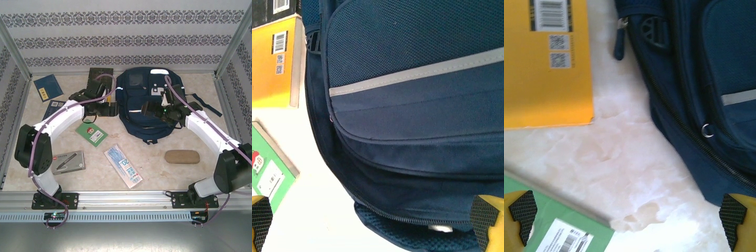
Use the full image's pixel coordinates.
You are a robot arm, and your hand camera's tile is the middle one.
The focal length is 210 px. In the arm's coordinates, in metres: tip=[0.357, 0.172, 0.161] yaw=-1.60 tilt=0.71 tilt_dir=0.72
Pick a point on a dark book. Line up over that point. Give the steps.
Dark book: pixel (265, 13)
Spot straight below the gripper: (431, 171)
Error right in the image ≈ -0.282 m
Error up in the image ≈ 0.247 m
Image right, in the arm's axes = (cos(yaw), sin(yaw)) = (cos(-1.60), sin(-1.60)) = (-0.029, -1.000)
Image up, in the arm's axes = (-sin(yaw), cos(yaw)) = (1.000, -0.029)
Move = error right × image right + error up × image up = -0.282 × (-0.029, -1.000) + 0.247 × (1.000, -0.029) = (0.255, 0.275) m
Goal = tip + move = (0.357, 0.172) + (0.255, 0.275) = (0.612, 0.447) m
Length of the move = √(0.255² + 0.275²) = 0.375 m
Lined up before moving (within 0.02 m)? 0.375 ≥ 0.02, so no
